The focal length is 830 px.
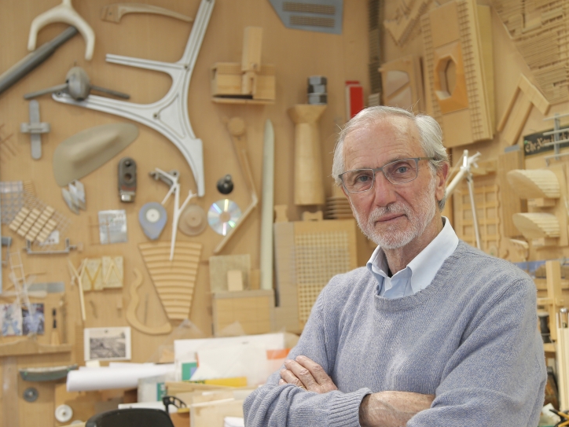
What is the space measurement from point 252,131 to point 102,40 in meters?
0.97

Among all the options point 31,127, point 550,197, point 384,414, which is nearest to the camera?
point 384,414

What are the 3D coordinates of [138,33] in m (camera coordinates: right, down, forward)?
(-0.82, -1.01, 4.68)

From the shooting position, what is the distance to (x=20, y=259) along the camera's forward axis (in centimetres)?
442

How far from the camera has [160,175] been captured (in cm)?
462

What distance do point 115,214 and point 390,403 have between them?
317 centimetres

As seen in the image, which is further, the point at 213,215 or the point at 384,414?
the point at 213,215

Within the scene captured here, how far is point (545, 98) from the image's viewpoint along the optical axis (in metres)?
3.65

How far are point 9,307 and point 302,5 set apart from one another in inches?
93.4

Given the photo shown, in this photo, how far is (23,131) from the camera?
4.44 meters

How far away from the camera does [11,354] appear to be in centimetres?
433

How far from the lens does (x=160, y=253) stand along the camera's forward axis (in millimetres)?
4579

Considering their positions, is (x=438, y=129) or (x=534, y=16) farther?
(x=534, y=16)

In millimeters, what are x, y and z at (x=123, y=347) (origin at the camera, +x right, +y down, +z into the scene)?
(-873, 731, 4493)

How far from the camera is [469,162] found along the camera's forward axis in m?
3.25

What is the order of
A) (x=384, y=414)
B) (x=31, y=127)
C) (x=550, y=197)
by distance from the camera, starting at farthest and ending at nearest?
1. (x=31, y=127)
2. (x=550, y=197)
3. (x=384, y=414)

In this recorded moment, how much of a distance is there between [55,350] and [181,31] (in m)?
1.90

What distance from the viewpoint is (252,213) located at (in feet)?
15.7

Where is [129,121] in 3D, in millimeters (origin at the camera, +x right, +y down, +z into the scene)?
(-865, -512, 4638)

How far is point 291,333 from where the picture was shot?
15.1 ft

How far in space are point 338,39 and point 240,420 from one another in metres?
2.49

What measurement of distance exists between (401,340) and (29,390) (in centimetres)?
316

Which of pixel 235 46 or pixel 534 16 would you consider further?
pixel 235 46
